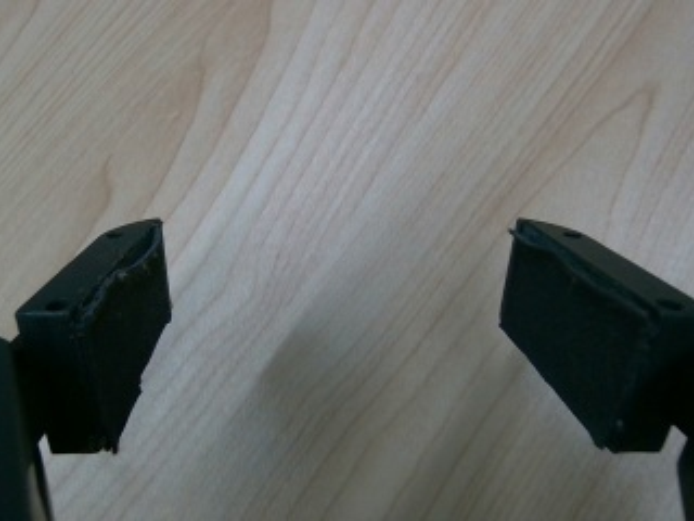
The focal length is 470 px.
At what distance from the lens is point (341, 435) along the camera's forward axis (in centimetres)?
11.4

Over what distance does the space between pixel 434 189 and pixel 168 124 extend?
3.64 inches

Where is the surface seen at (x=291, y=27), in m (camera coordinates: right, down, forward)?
(-0.020, -0.082, 0.163)

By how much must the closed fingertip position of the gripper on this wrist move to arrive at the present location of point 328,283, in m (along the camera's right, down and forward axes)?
(0.000, 0.011, 0.021)

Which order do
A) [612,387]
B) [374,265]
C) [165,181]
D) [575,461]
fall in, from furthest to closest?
1. [165,181]
2. [374,265]
3. [575,461]
4. [612,387]

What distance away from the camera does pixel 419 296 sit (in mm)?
123

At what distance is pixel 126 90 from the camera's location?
0.17 meters

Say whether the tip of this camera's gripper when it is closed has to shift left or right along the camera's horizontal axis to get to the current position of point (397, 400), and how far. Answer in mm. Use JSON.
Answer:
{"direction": "right", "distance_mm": 17}

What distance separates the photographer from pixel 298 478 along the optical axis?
0.11 m

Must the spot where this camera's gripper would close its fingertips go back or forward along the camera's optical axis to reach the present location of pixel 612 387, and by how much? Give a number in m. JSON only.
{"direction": "back", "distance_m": 0.031}

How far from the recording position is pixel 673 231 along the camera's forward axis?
0.395 feet

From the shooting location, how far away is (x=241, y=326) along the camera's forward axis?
0.13m

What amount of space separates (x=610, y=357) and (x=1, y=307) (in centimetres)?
16.5

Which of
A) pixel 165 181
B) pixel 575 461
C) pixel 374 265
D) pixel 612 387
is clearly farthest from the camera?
pixel 165 181

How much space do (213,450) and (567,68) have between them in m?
0.14

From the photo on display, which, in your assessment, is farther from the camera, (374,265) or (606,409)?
(374,265)

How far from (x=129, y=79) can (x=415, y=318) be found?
0.443ft

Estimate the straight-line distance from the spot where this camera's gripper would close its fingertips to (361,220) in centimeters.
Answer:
2.8

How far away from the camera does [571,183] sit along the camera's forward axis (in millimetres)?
128

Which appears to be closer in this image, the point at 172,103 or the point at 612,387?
the point at 612,387

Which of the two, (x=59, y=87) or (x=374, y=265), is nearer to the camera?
(x=374, y=265)

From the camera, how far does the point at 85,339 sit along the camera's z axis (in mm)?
65

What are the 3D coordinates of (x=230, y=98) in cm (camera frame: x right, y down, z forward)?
(-3.9, -5.5, 15.6)

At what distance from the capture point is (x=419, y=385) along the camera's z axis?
11.6 cm

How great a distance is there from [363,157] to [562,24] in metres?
0.07

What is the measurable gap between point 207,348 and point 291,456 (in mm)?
37

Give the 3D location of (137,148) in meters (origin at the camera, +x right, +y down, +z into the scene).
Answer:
(-0.072, -0.038, 0.155)
